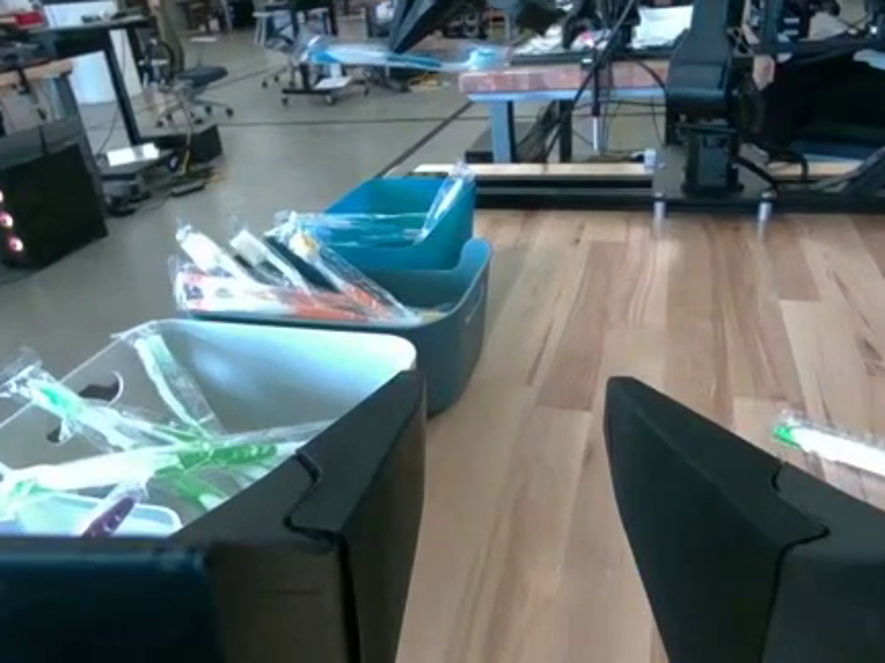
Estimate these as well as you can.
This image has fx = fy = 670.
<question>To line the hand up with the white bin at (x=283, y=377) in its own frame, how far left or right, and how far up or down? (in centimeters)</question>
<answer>To center the white bin at (x=283, y=377) on the tool axis, the gripper moves 12.1 cm to the left and 13.2 cm down.</answer>
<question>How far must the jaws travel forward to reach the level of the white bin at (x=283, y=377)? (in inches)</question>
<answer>Along the tool axis, the white bin at (x=283, y=377) sits beyond the tool tip by 10.9 in.</answer>
